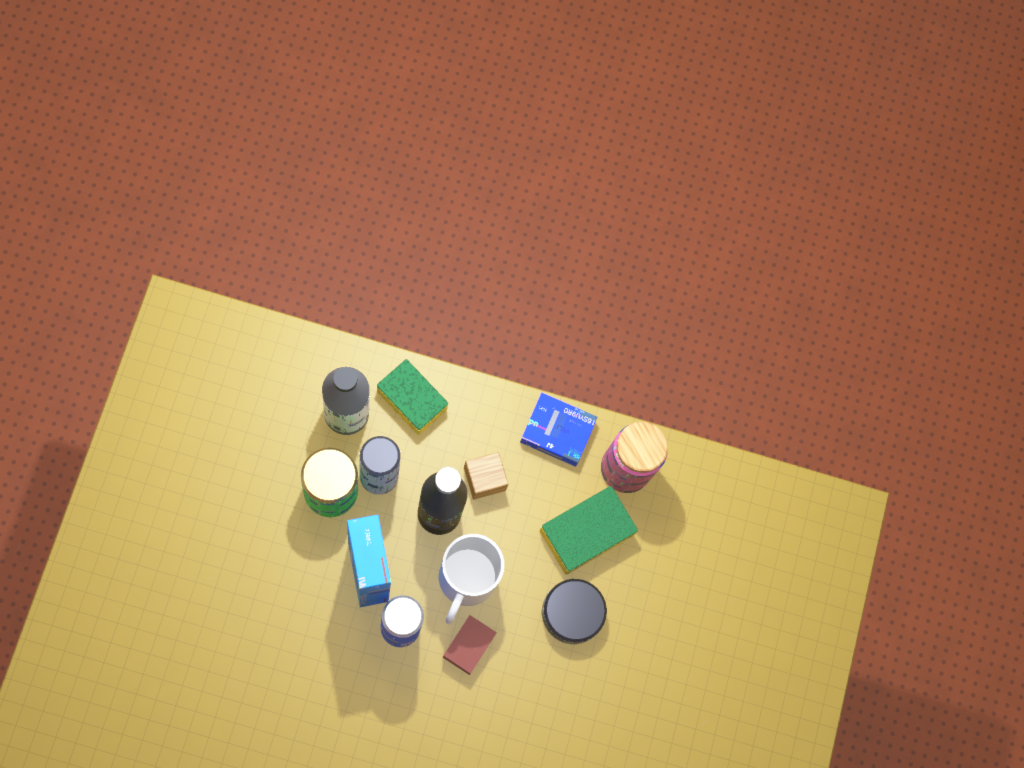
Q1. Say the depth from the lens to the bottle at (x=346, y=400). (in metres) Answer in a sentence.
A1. It's roughly 2.06 meters from the lens.

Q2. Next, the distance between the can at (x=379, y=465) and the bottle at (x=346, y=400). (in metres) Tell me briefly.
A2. roughly 0.09 meters

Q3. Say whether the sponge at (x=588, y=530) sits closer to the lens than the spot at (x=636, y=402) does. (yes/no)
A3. yes

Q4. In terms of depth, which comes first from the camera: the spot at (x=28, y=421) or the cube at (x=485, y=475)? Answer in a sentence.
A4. It's the cube at (x=485, y=475).

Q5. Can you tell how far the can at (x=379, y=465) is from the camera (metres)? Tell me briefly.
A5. Maybe 2.06 meters.

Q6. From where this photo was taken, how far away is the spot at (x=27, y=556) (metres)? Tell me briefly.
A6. Roughly 2.76 meters from the viewpoint.

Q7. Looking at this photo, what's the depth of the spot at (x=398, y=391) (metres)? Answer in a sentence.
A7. The camera is 2.19 meters from the spot at (x=398, y=391).

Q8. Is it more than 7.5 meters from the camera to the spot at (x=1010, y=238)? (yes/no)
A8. no

